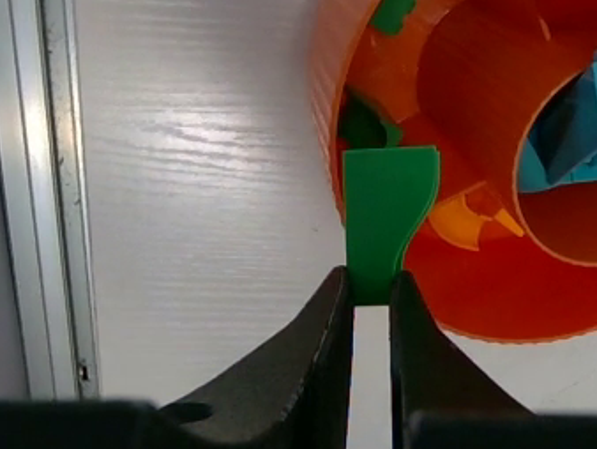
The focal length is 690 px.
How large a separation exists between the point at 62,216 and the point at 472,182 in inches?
7.07

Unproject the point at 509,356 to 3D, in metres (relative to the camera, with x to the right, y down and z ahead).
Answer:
(0.105, 0.066, 0.336)

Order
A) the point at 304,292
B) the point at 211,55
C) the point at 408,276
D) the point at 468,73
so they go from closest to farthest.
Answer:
the point at 408,276 → the point at 468,73 → the point at 211,55 → the point at 304,292

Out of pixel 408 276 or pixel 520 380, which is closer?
pixel 408 276

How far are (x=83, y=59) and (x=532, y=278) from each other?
0.606ft

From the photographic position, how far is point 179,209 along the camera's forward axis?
0.29 metres

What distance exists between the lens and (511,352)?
33.6cm

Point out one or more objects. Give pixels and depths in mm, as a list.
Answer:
- orange divided bowl [341,36]: 186 mm
- aluminium edge rail [23,71]: 276 mm
- green lego [389,214]: 139 mm

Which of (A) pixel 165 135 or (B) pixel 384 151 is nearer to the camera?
(B) pixel 384 151

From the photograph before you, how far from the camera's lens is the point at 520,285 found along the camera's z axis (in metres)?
0.25

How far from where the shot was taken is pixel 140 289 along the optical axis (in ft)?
1.00

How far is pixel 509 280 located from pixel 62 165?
18.2 centimetres

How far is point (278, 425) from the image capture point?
0.07 meters

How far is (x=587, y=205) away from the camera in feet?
0.67

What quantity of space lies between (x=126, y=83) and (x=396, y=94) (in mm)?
102

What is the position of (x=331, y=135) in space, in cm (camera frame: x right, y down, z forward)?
(0.9, -2.4, 18.5)

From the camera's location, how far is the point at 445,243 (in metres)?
0.27

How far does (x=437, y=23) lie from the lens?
0.796 ft
